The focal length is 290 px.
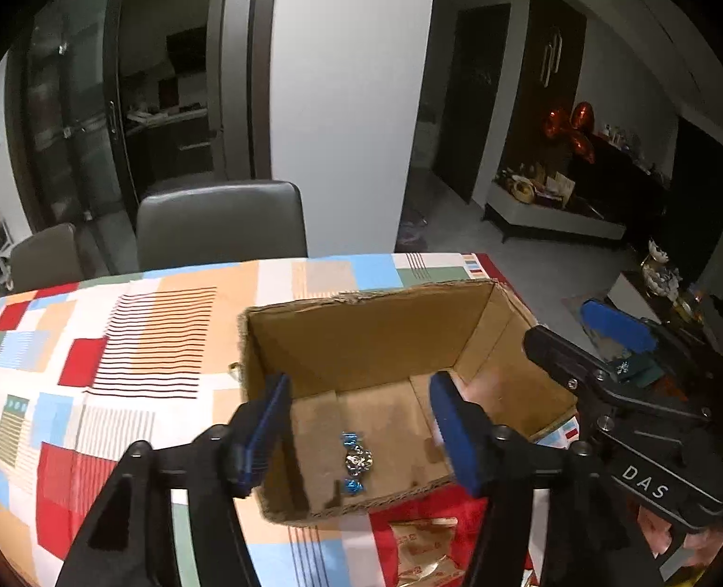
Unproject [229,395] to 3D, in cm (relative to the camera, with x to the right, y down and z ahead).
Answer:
(-15.5, 11.9, 30.0)

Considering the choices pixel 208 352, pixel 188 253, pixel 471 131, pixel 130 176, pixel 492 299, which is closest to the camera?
pixel 492 299

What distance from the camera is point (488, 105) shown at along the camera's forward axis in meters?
2.001

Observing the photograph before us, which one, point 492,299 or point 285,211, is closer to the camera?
point 492,299

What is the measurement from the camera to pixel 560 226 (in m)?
2.055

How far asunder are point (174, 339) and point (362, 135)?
1.047 m

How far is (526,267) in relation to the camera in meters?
1.878

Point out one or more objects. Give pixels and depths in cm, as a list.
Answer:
- blue foil candy [356, 461]: 25.1 cm
- open cardboard box [363, 322]: 23.9 cm

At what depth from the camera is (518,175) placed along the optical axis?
1.961 m

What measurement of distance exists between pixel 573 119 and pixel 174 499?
120.21 inches

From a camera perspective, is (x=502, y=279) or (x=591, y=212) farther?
(x=591, y=212)

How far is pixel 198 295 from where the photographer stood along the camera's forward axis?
1.357ft

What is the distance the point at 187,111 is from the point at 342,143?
247.2 centimetres

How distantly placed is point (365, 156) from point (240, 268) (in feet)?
2.913

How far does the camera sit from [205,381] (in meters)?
0.309

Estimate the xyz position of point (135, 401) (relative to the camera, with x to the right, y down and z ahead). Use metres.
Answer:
(-0.288, 0.135, 0.267)

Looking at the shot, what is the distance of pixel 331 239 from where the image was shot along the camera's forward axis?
1397mm

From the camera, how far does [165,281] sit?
0.430m
